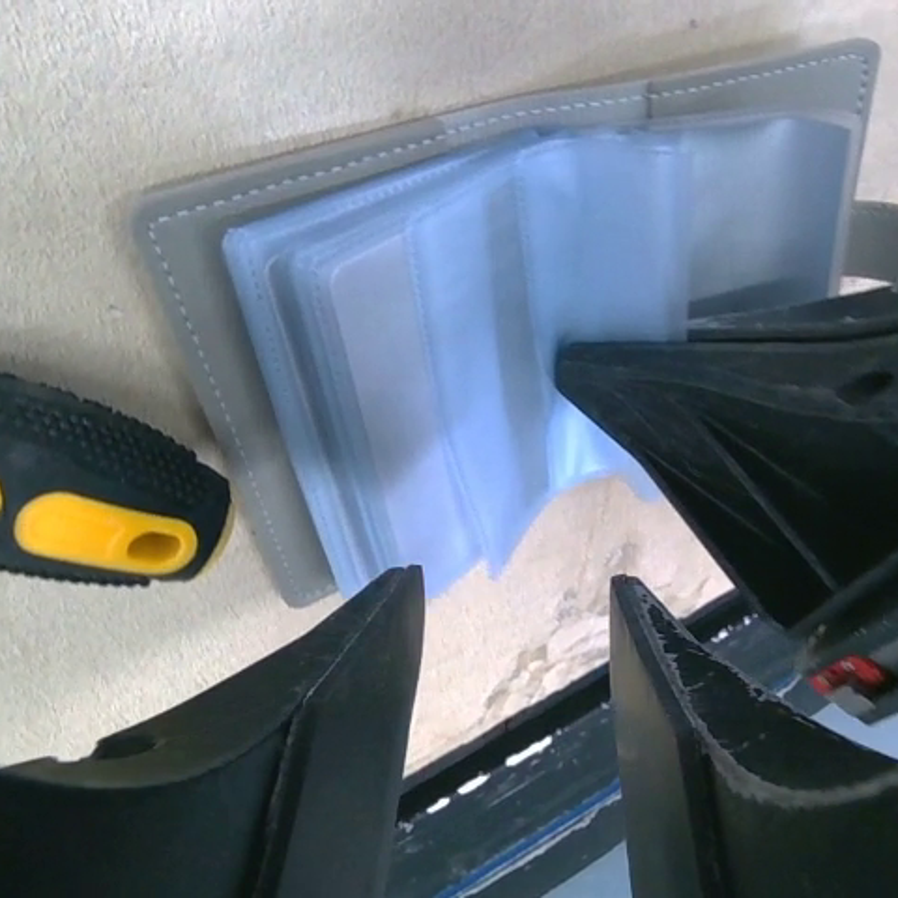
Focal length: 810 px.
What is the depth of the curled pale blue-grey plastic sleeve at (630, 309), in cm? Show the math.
Physical span: about 13.0 cm
Edge pixels: (281, 426), (838, 240)
Span in pixels = sqrt((838 - 281)^2 + (426 - 240)^2) = 587 px
Depth = focal length * physical span / span in pixels = 810 * 13.0 / 587 = 17.9 cm
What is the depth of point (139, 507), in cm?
13.2
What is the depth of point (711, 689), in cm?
9.0
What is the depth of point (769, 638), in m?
0.346
